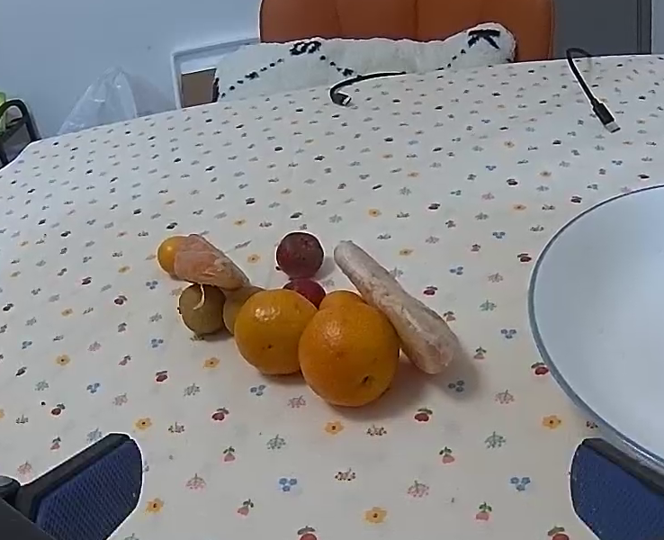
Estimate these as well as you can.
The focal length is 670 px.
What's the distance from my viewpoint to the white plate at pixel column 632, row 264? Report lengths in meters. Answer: Approx. 0.300 m
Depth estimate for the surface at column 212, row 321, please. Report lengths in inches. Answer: Approx. 13.0 in
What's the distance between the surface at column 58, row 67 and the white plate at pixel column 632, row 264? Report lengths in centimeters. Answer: Approx. 190.2 cm
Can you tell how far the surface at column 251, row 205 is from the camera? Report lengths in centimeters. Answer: Approx. 45.3 cm
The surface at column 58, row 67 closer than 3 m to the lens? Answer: Yes
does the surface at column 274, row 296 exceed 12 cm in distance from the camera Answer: Yes
